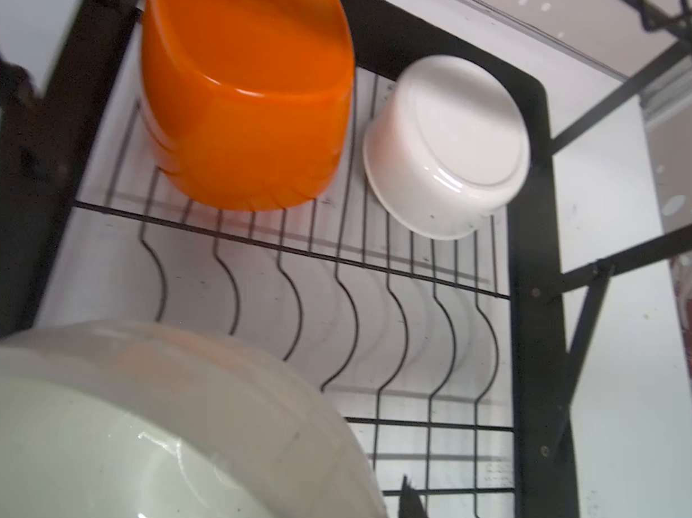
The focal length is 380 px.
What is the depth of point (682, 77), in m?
0.48
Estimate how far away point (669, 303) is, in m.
0.40
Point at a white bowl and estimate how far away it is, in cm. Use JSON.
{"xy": [447, 152], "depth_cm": 22.4}
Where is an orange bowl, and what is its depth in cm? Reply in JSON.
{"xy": [246, 56], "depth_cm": 15.9}
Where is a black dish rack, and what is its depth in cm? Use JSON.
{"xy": [48, 126], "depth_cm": 15.1}
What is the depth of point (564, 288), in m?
0.23
